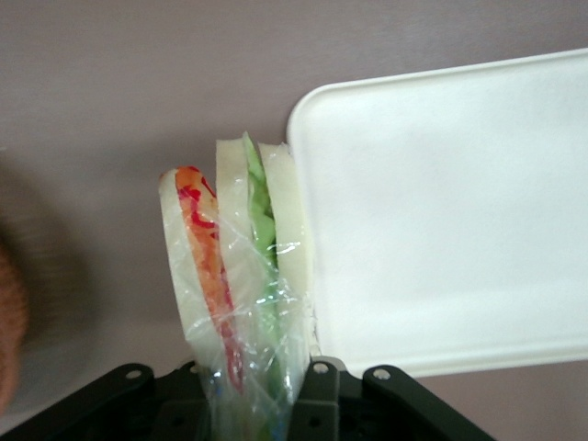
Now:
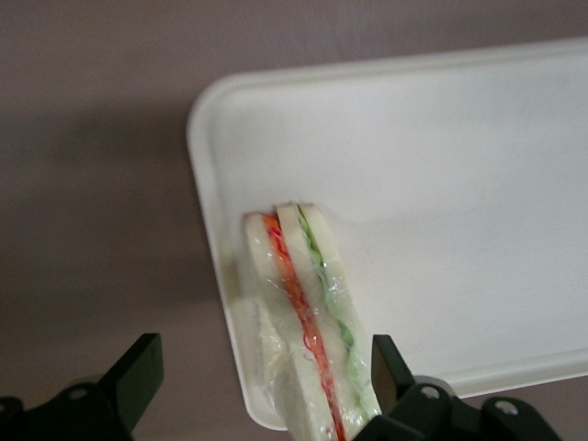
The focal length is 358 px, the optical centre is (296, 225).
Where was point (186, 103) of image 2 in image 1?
[284, 106]
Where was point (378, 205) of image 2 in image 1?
[434, 187]
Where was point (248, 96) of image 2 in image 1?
[331, 100]
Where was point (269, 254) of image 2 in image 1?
moved
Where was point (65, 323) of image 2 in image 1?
hidden
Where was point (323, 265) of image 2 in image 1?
moved
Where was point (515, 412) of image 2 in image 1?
on the gripper
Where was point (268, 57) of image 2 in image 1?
[348, 69]
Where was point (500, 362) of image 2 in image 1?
[549, 337]
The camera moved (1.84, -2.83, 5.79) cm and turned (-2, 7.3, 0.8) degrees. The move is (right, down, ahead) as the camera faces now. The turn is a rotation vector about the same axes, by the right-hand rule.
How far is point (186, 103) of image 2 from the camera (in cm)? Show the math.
In image 1: (284, 106)
Lens distortion: small
Without the rotation = (284, 106) rotated by (2, -7.3, -0.8) degrees = (236, 91)
Disparity in x = 236 - 186 = 50 px
Pixels from centre = 236 - 296 = -60 px
Depth = (focal length * move right - pixels from centre * move ahead) / disparity = (358 * 1.84 - (-60) * 5.79) / 50 = (658.72 - (-347.4)) / 50 = 1006.12 / 50 = 20.1 cm
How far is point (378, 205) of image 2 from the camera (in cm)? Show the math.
In image 1: (434, 187)
Lens distortion: small
Without the rotation = (434, 187) rotated by (2, -7.3, -0.8) degrees = (384, 174)
Disparity in y = 174 - 205 = -31 px
Pixels from centre = 174 - 225 = -51 px
Depth = (focal length * move down - pixels from centre * move ahead) / disparity = (358 * (-2.83) - (-51) * 5.79) / (-31) = (-1013.14 - (-295.29)) / (-31) = -717.85 / (-31) = 23.2 cm
